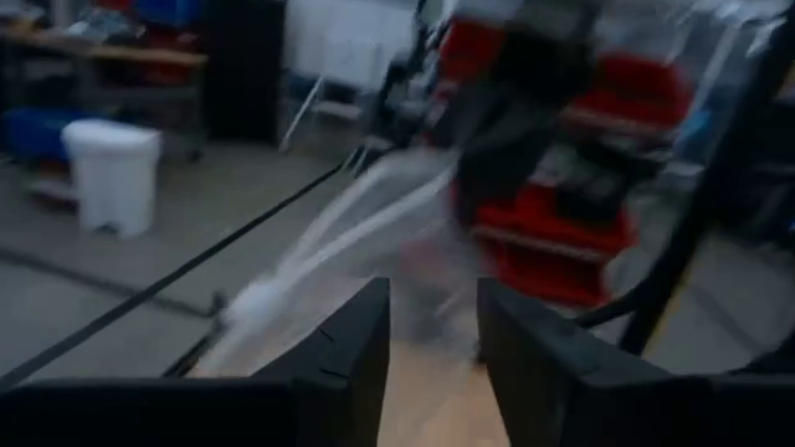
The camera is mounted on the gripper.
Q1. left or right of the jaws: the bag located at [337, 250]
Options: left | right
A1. left

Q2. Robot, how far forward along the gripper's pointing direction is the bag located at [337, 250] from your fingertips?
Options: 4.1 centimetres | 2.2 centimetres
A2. 4.1 centimetres

